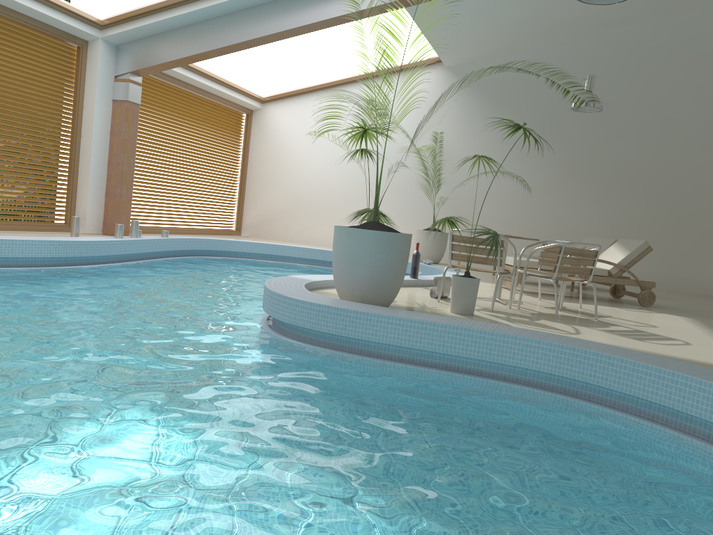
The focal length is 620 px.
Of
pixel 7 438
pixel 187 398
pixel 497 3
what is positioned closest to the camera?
pixel 7 438

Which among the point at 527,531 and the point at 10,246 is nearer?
the point at 527,531

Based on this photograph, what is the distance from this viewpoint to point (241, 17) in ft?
30.2

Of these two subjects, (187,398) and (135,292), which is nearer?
(187,398)

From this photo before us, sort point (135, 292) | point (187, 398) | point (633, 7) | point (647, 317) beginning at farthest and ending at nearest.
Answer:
point (633, 7), point (647, 317), point (135, 292), point (187, 398)

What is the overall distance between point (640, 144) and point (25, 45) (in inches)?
425

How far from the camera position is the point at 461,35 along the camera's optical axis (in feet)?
37.3

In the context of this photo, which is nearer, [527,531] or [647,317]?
[527,531]

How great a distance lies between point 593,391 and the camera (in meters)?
3.90

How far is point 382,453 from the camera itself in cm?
263

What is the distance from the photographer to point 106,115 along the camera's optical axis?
9921mm

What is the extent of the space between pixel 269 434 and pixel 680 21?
12384 millimetres

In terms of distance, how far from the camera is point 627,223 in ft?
39.9

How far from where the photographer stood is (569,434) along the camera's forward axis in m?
3.18

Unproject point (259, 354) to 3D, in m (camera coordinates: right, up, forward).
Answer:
(-0.66, -0.59, 4.17)

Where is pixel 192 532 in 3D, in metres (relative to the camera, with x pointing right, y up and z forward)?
(-0.49, -0.79, 1.84)

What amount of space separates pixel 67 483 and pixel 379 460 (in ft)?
3.84

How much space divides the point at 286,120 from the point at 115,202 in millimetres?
5475

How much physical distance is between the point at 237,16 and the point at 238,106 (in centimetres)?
493

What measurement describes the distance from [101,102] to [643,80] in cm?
989

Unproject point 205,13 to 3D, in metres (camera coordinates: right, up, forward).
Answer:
(-2.25, 3.77, 9.17)

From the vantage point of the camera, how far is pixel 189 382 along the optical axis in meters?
3.34

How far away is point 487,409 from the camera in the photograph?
3454 millimetres
